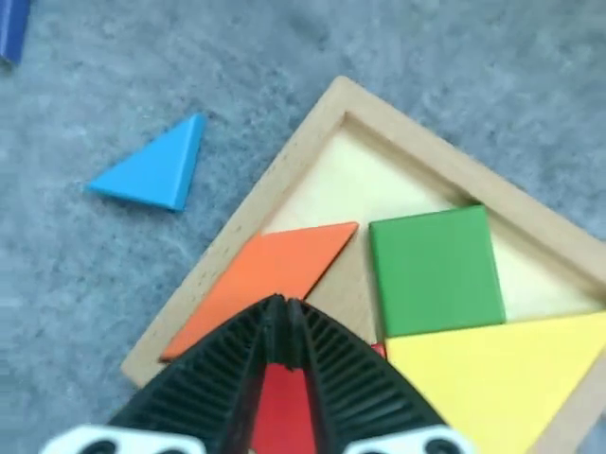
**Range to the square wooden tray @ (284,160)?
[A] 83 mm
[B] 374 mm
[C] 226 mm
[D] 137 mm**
D

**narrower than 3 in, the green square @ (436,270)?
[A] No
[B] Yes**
B

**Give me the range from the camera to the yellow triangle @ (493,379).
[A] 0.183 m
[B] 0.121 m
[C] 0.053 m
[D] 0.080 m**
B

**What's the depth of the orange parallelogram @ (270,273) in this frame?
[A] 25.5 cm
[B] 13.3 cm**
B

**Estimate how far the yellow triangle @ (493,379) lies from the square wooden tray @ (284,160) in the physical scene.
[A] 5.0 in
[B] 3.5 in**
B

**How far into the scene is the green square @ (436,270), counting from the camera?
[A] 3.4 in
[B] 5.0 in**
B

